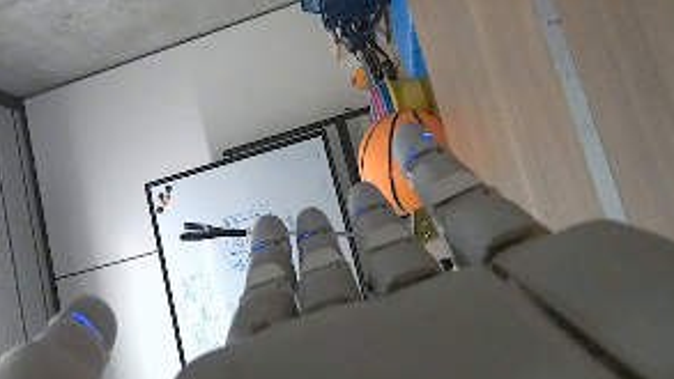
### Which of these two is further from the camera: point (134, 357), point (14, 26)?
point (134, 357)

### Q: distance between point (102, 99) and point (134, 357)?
3.7 feet

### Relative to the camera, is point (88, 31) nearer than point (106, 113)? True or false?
true

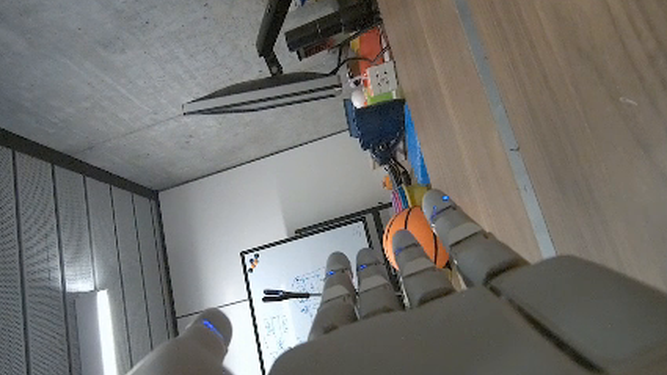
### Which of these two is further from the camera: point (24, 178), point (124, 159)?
point (124, 159)

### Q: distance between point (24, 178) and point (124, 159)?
1.7 feet

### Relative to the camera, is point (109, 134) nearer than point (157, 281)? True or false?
true

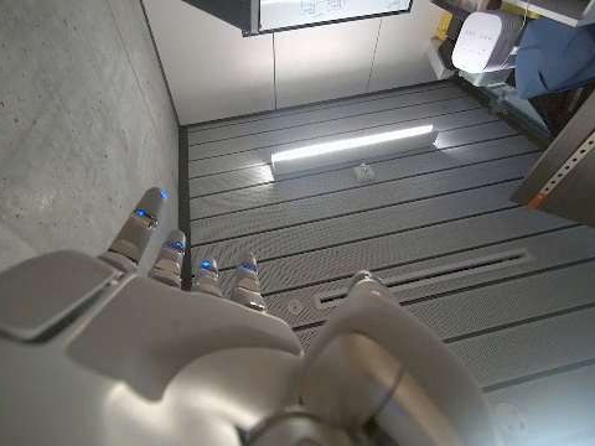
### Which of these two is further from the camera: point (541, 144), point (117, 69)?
point (541, 144)

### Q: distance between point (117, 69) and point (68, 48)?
1.3 feet

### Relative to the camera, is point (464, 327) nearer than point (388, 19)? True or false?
true

